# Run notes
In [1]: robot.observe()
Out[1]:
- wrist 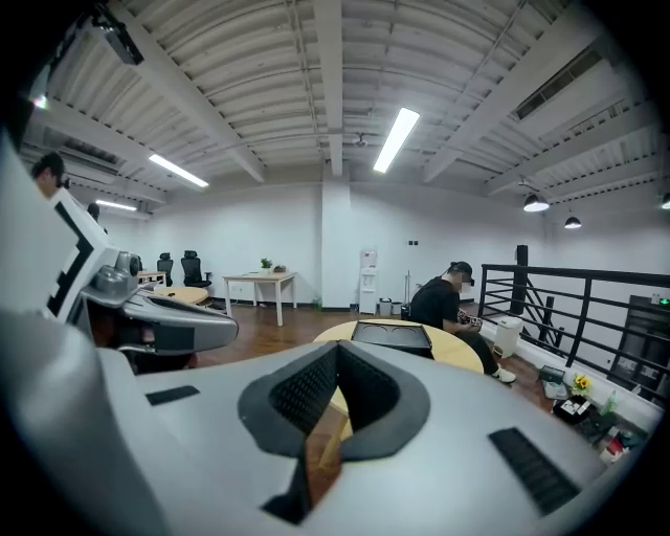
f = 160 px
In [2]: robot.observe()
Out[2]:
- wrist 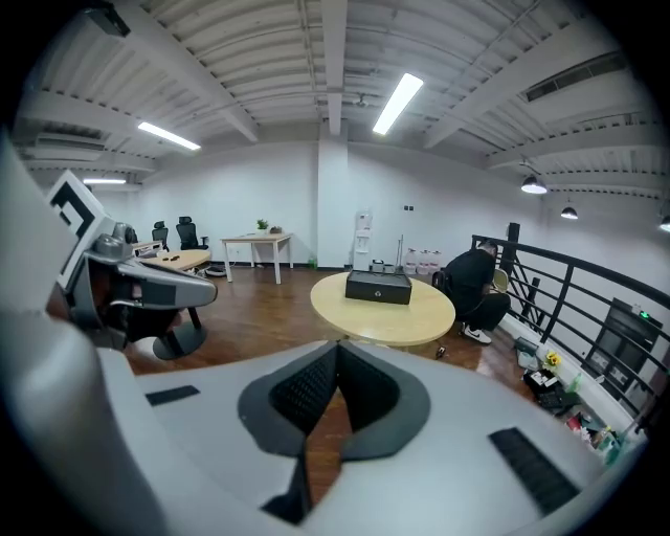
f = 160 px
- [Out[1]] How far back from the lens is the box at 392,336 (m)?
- 0.4 metres
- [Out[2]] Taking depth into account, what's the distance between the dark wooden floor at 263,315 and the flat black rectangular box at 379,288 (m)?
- 1.5 metres
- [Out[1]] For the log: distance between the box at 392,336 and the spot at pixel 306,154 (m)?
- 3.2 metres
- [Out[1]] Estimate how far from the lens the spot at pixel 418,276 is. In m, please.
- 3.0 metres
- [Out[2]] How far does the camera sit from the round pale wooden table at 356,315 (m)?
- 0.5 metres
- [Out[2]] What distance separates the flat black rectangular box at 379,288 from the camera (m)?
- 0.5 metres
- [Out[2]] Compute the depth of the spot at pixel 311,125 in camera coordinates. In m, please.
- 2.4 metres
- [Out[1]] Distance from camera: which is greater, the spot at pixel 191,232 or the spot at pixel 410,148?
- the spot at pixel 191,232
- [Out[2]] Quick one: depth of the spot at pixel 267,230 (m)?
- 3.0 metres
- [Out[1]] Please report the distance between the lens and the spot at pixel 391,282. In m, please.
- 3.0 metres
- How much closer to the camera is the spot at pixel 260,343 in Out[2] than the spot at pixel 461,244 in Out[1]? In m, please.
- 1.7 metres
